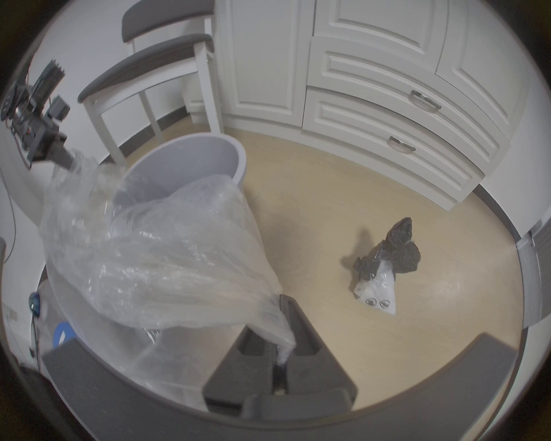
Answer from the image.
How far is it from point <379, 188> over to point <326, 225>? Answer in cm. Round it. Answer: About 32cm
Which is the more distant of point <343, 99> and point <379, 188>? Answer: Point <379, 188>
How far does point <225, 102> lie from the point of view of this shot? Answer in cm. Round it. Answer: About 62cm
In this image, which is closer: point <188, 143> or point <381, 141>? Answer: Point <188, 143>
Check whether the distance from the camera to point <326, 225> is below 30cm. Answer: Nope
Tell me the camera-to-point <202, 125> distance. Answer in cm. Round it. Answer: About 80cm
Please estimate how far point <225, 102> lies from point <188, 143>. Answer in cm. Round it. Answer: About 61cm
